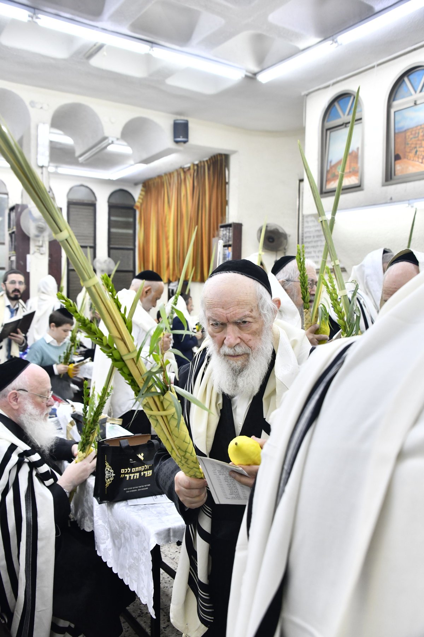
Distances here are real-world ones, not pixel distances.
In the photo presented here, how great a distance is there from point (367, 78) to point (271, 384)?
19.3 feet

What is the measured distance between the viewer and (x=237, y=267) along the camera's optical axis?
1.62 metres

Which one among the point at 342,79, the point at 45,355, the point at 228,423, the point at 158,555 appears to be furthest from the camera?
the point at 342,79

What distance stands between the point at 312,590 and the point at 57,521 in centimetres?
173

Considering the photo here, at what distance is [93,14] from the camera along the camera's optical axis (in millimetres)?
5371

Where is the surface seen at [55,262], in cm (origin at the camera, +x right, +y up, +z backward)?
(-246, 87, -784)

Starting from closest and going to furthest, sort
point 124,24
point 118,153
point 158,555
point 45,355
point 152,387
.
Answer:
point 152,387, point 158,555, point 45,355, point 124,24, point 118,153

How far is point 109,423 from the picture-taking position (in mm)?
3217

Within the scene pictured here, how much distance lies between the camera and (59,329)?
4297mm

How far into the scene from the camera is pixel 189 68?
6.86 metres

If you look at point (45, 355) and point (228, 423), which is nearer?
point (228, 423)

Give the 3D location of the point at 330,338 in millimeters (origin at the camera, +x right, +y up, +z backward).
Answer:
(634, -107, -2670)

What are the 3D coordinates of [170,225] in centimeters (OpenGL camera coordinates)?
(-93, 204, -1105)

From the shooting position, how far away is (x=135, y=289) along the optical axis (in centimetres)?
452

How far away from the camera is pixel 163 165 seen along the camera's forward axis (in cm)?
1078

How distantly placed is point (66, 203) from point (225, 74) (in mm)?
7128

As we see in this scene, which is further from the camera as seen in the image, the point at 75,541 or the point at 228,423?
the point at 75,541

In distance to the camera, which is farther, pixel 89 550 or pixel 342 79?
pixel 342 79

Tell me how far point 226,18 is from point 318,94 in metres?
2.06

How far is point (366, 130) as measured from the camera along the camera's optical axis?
6.21 meters

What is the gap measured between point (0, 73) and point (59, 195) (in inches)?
228

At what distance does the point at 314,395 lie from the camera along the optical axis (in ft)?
2.32

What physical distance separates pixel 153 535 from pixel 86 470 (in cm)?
59
